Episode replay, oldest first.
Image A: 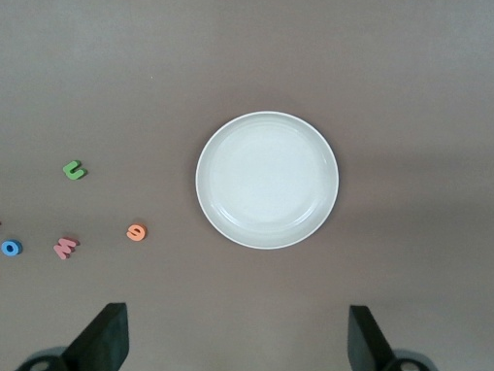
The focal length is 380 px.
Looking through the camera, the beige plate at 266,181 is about 54.2 cm away.
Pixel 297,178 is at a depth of 53.8 cm.
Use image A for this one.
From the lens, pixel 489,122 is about 50.8 cm away.
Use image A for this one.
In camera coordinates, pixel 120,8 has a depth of 49.1 cm.
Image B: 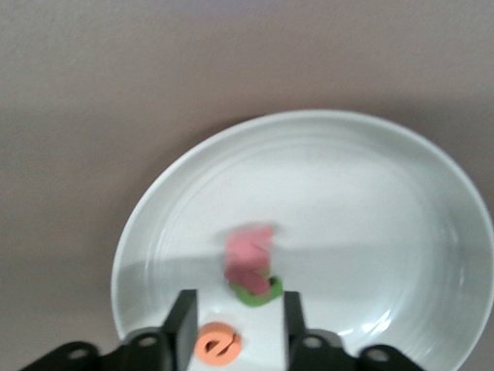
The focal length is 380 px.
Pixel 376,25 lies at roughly 17.3 cm from the camera.
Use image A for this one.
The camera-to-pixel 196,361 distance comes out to 63.9 cm.
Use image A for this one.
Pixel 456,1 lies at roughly 46.8 cm from the camera.
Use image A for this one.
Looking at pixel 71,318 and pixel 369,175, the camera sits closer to pixel 369,175.
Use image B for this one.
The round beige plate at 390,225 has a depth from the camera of 20.0 cm.
